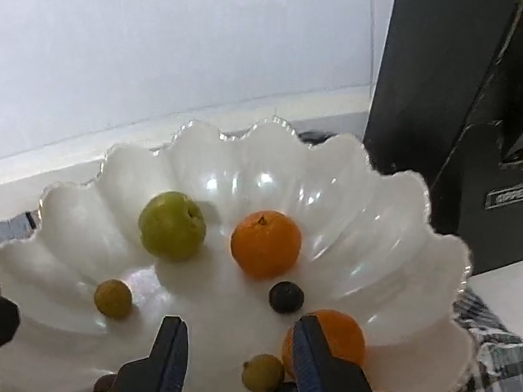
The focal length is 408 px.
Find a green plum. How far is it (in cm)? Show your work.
Pixel: (171, 223)
Edge pixels: (141, 211), (203, 242)
Size in pixels = √((203 - 141)² + (242 - 211)²) = 69 px
Physical size ≈ 4.9 cm
Depth = focal length · physical size / size in pixels = 408 · 4.9 / 69 = 29.0 cm
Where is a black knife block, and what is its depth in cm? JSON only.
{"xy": [451, 82], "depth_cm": 19.0}
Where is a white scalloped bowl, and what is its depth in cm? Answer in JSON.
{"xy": [432, 240], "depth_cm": 21.4}
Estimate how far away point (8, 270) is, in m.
0.237
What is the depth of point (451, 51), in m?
0.182
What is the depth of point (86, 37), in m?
0.298
